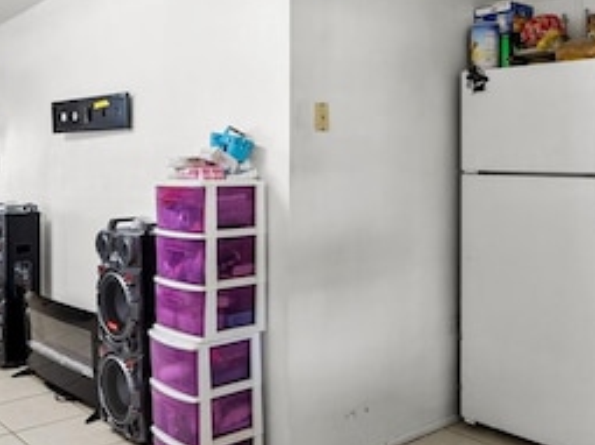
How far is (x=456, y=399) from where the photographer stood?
3.78 m

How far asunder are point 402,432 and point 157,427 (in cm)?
121

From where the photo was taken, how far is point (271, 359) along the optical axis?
9.75 feet

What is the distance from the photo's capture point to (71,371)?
12.2 ft

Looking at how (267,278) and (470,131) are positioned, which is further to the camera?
(470,131)

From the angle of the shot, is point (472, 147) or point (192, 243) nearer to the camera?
point (192, 243)

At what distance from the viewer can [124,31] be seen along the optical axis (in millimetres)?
3775

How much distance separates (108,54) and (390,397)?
96.0 inches

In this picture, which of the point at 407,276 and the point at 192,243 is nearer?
the point at 192,243

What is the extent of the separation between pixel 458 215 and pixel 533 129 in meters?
0.62

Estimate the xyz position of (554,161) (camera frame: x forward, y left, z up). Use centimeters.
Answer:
(325, -112, 28)

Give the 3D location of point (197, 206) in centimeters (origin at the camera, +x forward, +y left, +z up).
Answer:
(273, 41, 7)

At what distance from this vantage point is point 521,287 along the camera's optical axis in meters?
3.42

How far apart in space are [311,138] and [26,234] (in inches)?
93.9

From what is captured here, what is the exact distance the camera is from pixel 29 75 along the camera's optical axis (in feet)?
16.1

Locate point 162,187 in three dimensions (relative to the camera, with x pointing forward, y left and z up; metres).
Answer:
(2.85, 0.58, 0.15)

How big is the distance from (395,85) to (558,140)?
746mm

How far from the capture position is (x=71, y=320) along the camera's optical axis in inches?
146

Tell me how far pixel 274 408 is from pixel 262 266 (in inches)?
23.7

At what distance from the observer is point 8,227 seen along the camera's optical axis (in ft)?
14.1

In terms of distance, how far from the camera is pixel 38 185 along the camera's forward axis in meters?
4.81
